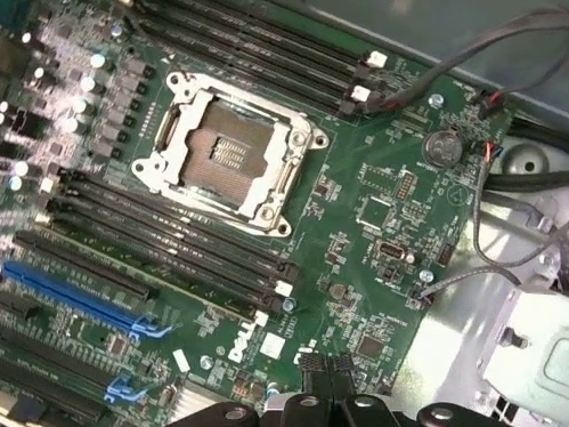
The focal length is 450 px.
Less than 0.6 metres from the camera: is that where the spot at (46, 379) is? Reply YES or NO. YES.
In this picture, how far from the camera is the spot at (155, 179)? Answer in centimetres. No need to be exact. 27 centimetres.
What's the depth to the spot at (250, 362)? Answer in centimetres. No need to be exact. 27 centimetres.
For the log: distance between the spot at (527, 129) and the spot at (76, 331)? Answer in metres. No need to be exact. 0.30 metres.
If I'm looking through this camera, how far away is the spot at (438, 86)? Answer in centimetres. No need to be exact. 26 centimetres.
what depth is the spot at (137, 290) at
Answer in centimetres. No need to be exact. 27 centimetres.
